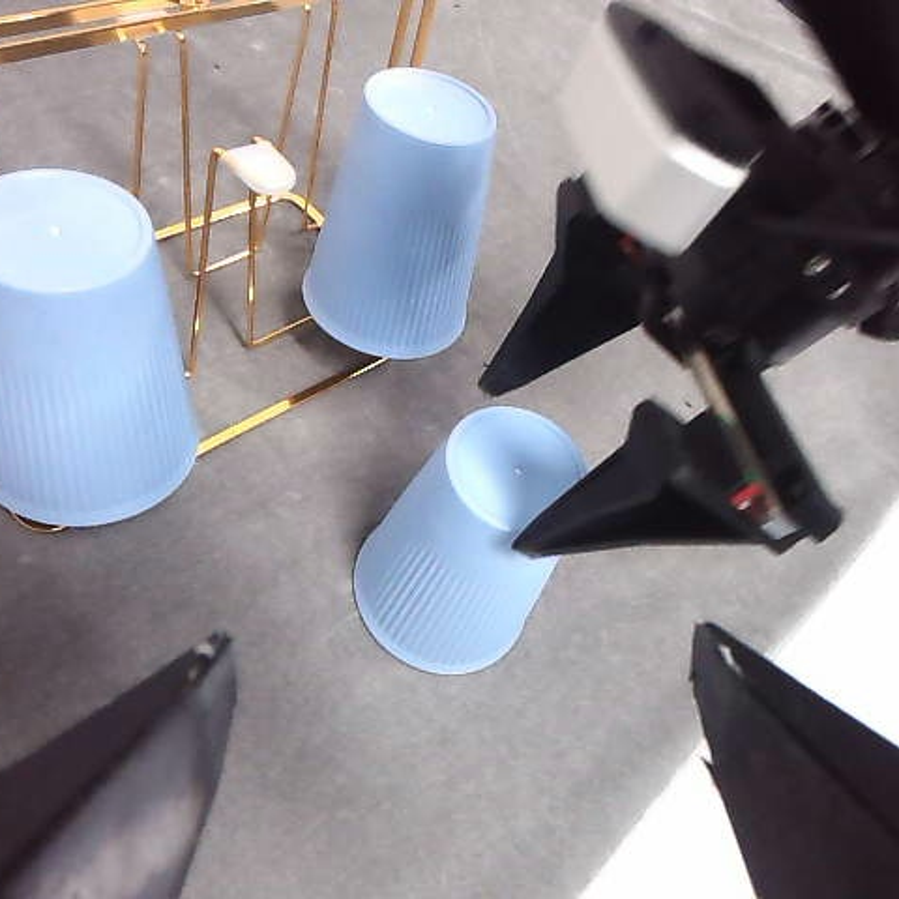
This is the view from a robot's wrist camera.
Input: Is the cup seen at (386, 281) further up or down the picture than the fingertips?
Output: up
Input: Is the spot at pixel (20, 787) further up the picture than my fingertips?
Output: no
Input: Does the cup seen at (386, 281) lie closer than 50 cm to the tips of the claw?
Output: yes
